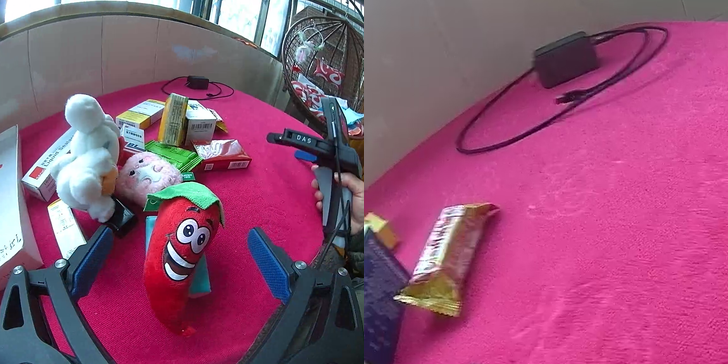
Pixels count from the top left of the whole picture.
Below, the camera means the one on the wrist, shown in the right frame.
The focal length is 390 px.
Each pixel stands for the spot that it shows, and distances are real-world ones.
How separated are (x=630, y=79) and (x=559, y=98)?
0.216ft

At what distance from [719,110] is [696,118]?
0.051 feet

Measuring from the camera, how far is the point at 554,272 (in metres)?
0.18

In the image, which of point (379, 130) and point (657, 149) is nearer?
point (657, 149)

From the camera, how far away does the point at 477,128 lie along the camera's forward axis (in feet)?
1.41

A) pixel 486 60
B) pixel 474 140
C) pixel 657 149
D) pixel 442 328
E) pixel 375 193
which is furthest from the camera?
pixel 486 60

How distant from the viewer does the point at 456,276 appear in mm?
204

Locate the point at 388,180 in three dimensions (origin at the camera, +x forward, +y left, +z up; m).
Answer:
(0.456, 0.195, 0.009)

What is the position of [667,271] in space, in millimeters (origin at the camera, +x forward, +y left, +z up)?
(150, -49, -36)

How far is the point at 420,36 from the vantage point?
0.47 metres

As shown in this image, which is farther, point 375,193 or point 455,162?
point 375,193

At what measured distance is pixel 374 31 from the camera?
440mm

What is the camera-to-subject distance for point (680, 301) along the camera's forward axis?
0.445ft

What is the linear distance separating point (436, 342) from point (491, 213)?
0.309 ft

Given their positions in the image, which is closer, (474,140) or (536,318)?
(536,318)

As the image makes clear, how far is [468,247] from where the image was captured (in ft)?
0.74

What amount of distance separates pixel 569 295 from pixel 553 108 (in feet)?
0.76

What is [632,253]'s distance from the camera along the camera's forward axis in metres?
0.17

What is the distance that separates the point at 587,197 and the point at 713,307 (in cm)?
10.7

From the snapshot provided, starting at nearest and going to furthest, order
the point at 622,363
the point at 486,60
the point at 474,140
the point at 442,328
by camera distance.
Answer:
the point at 622,363 < the point at 442,328 < the point at 474,140 < the point at 486,60

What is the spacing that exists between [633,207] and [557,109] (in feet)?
0.62

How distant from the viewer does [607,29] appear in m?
0.56

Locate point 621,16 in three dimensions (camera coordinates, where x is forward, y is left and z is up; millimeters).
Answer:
(566, -100, 260)
